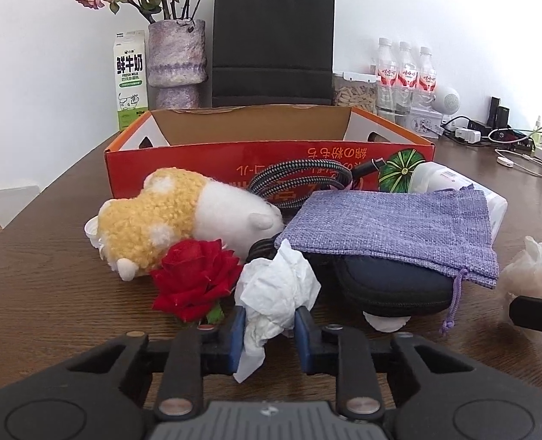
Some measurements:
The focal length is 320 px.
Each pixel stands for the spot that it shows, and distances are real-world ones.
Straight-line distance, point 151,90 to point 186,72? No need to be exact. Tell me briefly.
Close to 106 mm.
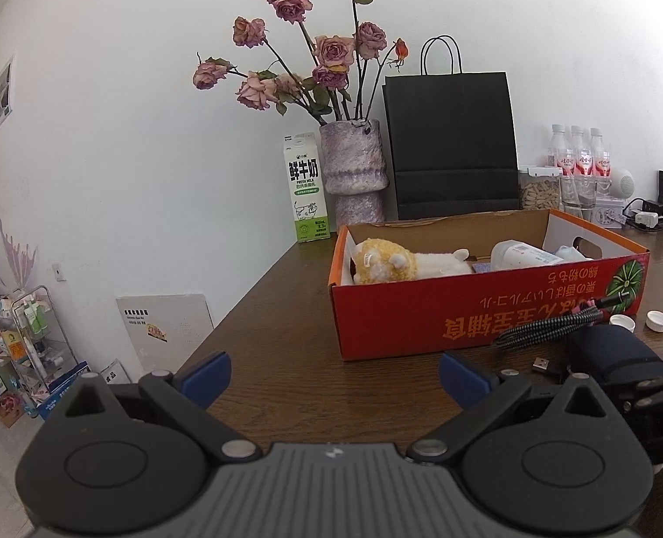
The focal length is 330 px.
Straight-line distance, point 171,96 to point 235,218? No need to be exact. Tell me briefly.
Close to 414 mm.
